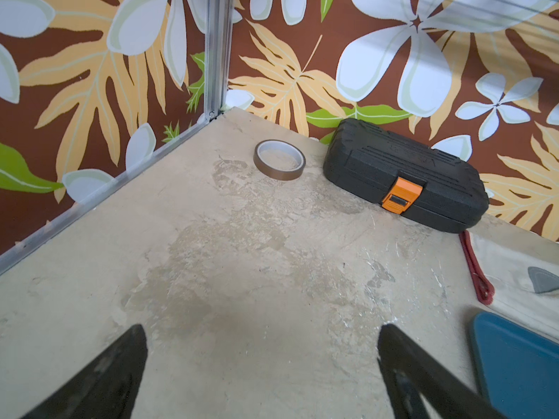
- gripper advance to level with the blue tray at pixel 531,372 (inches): 3.4
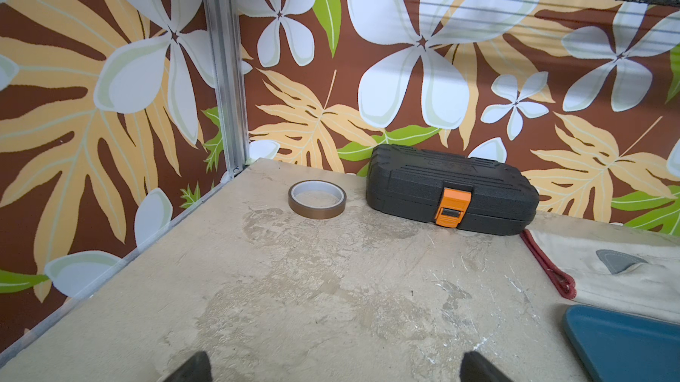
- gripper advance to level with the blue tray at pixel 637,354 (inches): 3.9
